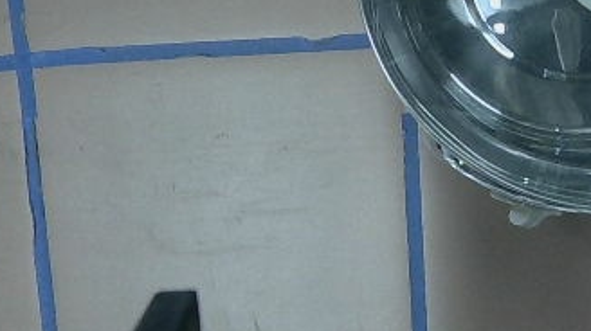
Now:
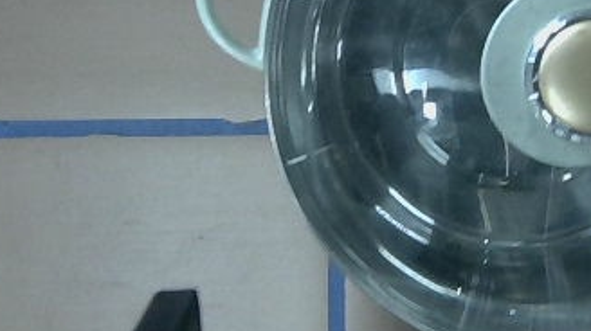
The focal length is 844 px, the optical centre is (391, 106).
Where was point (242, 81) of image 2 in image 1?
[318, 1]
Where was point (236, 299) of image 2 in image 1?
[321, 202]
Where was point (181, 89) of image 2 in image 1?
[261, 9]
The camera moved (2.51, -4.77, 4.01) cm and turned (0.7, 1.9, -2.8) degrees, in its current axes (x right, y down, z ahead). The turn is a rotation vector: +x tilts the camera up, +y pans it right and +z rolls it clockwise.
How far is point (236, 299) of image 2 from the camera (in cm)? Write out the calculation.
Match in image 1: (321, 202)
Lens distortion: small
With the camera's turn undone = (321, 202) rotated by (-0.7, -1.9, 2.8) degrees = (288, 209)
Disparity in y = 209 - 299 = -90 px
Pixels from centre = 209 - 106 = 103 px
Depth = (focal length · move down - pixels from centre · move ahead) / disparity = (844 · (-4.77) - 103 · 4.01) / (-90) = (-4025.88 - 413.03) / (-90) = -4438.91 / (-90) = 49.3 cm
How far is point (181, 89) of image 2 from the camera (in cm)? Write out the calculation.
Match in image 1: (261, 9)
Lens distortion: small
With the camera's turn undone = (261, 9) rotated by (-0.7, -1.9, 2.8) degrees = (237, 12)
Disparity in y = 12 - 89 = -77 px
Pixels from centre = 12 - 106 = -94 px
Depth = (focal length · move down - pixels from centre · move ahead) / disparity = (844 · (-4.77) - (-94) · 4.01) / (-77) = (-4025.88 - (-376.94)) / (-77) = -3648.94 / (-77) = 47.4 cm
